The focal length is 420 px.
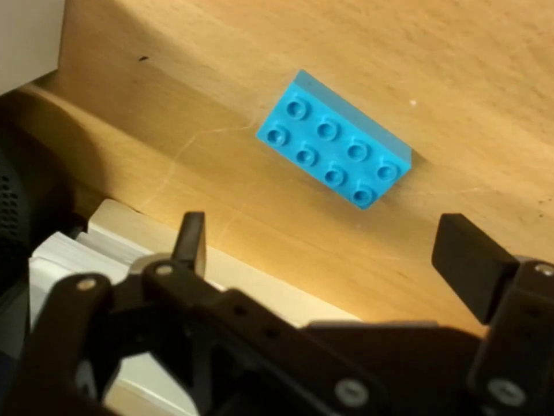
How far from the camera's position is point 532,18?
16.5 cm

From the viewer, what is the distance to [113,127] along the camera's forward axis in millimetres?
234

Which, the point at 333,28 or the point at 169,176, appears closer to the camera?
the point at 333,28

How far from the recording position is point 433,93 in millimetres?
187

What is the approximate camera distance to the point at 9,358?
0.295 m

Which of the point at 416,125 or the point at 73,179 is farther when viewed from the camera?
the point at 73,179

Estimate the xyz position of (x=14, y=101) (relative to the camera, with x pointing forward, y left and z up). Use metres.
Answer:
(0.239, 0.155, 0.063)

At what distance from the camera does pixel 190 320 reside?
9.3 centimetres

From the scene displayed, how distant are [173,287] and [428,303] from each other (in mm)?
190

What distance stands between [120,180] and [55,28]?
0.090m

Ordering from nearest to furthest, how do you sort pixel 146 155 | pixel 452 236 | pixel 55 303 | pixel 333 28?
pixel 55 303 < pixel 452 236 < pixel 333 28 < pixel 146 155

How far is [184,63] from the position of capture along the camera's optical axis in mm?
204

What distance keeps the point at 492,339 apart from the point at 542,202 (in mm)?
146

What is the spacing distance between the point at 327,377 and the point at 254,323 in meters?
0.021

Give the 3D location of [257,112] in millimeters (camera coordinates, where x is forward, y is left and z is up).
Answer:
(210, 10, 47)

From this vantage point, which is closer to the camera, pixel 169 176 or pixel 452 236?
pixel 452 236

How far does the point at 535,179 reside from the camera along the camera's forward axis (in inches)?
7.79

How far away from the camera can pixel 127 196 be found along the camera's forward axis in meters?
0.262

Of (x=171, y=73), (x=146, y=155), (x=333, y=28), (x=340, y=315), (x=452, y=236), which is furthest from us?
(x=340, y=315)

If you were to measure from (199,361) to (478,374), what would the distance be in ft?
0.186

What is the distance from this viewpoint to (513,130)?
18.8cm

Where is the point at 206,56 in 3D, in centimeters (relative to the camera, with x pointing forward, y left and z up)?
(19.9, 3.3, 7.2)

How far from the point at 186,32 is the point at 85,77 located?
6.7 cm
